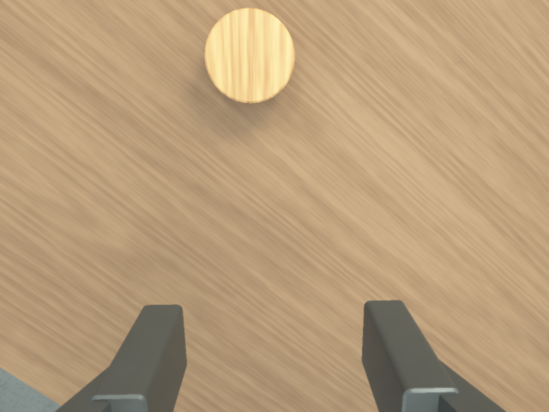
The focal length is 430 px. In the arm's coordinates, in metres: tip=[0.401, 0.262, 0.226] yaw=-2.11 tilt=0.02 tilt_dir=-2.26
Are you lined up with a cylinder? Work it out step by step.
Cylinder: pixel (250, 55)
Spot straight below the gripper: (267, 202)
Error right in the image ≈ -0.007 m
Error up in the image ≈ 0.080 m
Image right, in the arm's axes = (cos(yaw), sin(yaw)) = (cos(-2.11), sin(-2.11)) = (-0.513, -0.858)
Image up, in the arm's axes = (-sin(yaw), cos(yaw)) = (0.858, -0.513)
Move = error right × image right + error up × image up = -0.007 × (-0.513, -0.858) + 0.080 × (0.858, -0.513) = (0.072, -0.035) m
New position = tip + move = (0.401, 0.262) + (0.072, -0.035) = (0.473, 0.227) m
Distance to move = √(0.072² + (-0.035)²) = 0.080 m
Lined up (within 0.02 m)? 0.080 ≥ 0.02, so no
